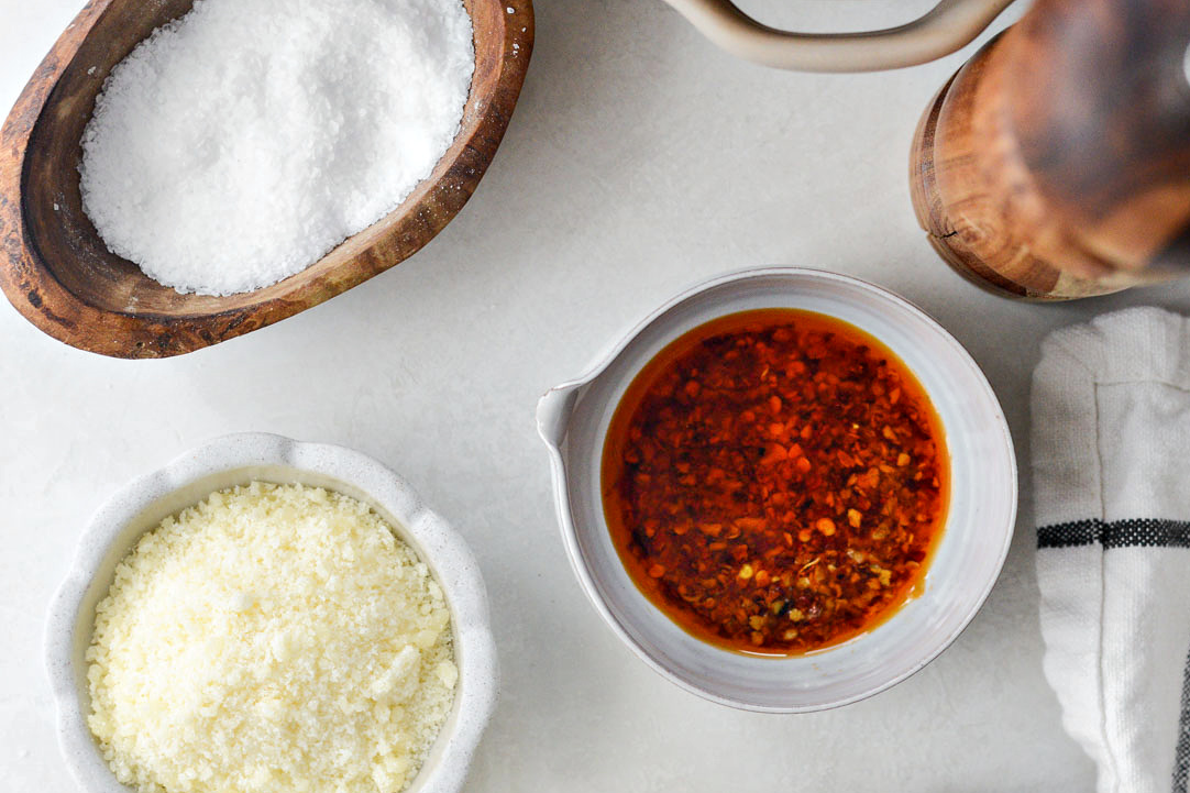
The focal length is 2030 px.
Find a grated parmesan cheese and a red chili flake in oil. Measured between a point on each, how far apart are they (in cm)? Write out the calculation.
Grated parmesan cheese: pixel (270, 665), depth ≈ 44.4 cm
Red chili flake in oil: pixel (777, 480), depth ≈ 46.9 cm
Gap across the image ≈ 11.9 cm
Depth gap = 46.9 - 44.4 = 2.5 cm
Total distance = sqrt(gap across the image^2 + depth gap^2) = sqrt(11.9^2 + 2.5^2) = 12.2 cm
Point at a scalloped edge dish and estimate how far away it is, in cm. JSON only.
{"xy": [188, 492], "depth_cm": 45.9}
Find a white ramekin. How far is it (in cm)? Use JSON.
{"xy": [948, 563], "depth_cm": 47.0}
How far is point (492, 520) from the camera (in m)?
0.484
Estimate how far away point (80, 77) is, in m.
0.445
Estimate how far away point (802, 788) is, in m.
0.487
